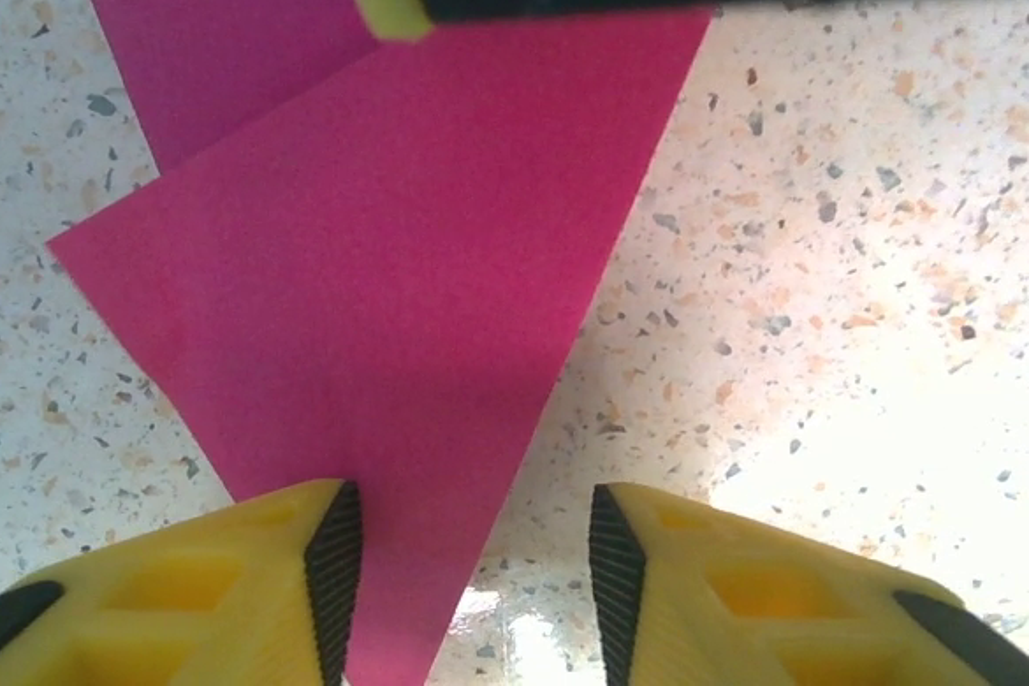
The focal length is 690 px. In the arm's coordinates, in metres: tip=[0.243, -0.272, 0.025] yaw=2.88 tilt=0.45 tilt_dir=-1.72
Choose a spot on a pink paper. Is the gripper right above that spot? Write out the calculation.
Pink paper: at (226, 9)
Spot straight below the gripper: (481, 478)
Gap right in the picture ≈ -0.040 m
Gap up in the picture ≈ 0.073 m
Picture right, in the arm's axes = (cos(yaw), sin(yaw)) = (cos(2.88), sin(2.88)) = (-0.966, 0.259)
Picture up, in the arm's axes = (-sin(yaw), cos(yaw)) = (-0.259, -0.966)
Move = gap right × picture right + gap up × picture up = -0.040 × (-0.966, 0.259) + 0.073 × (-0.259, -0.966) = (0.020, -0.081) m
Goal = tip + move = (0.243, -0.272) + (0.020, -0.081) = (0.263, -0.353) m
Length of the move = √(0.020² + (-0.081)²) = 0.083 m
Lined up (within 0.02 m)? 0.083 ≥ 0.02, so no
